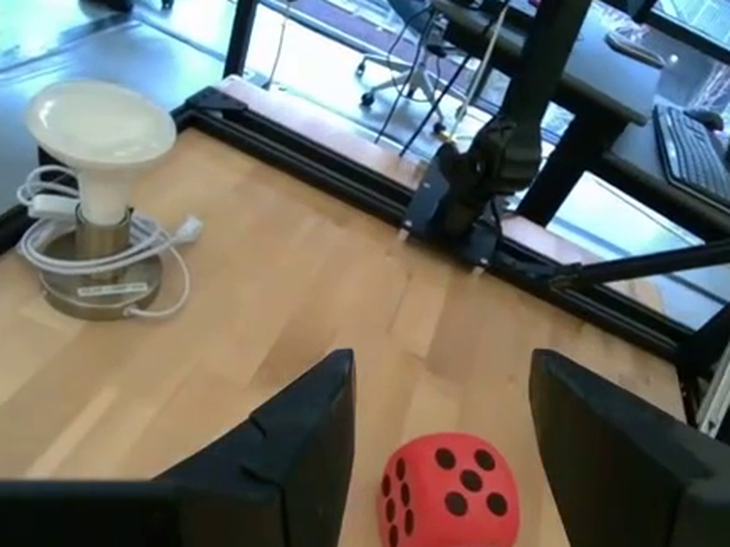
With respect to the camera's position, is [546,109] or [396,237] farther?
[396,237]

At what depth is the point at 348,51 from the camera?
3.504 metres

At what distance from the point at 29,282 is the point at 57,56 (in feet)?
8.264

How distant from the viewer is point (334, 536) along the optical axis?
0.087 metres

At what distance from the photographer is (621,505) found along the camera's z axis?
0.070 metres

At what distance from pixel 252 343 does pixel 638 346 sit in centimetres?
53.0

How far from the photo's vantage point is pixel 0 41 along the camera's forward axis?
243.9 centimetres

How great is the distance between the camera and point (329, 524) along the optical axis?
0.083 m

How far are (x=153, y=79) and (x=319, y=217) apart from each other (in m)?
2.343

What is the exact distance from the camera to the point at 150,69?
2.693 metres

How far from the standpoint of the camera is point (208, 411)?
0.443 metres

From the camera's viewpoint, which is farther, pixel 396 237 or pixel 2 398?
pixel 396 237

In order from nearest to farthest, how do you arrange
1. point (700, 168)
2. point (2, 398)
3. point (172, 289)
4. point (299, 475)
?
1. point (299, 475)
2. point (2, 398)
3. point (172, 289)
4. point (700, 168)

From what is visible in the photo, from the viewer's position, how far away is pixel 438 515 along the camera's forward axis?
14.02 inches

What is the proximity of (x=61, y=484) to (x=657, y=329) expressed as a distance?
0.857 m

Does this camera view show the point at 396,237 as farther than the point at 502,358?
Yes

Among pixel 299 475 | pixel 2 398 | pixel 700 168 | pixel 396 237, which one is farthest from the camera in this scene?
pixel 700 168

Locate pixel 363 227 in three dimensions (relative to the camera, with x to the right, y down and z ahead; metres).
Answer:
(-0.001, -0.059, 0.697)

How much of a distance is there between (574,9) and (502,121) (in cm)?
13.1

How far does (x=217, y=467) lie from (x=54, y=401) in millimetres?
412

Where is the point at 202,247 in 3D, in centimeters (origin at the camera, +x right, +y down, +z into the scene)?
(-16.9, -2.7, 57.5)

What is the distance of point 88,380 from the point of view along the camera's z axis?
42.9cm

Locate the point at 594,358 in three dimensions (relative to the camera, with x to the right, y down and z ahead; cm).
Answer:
(29.0, 10.7, 67.1)
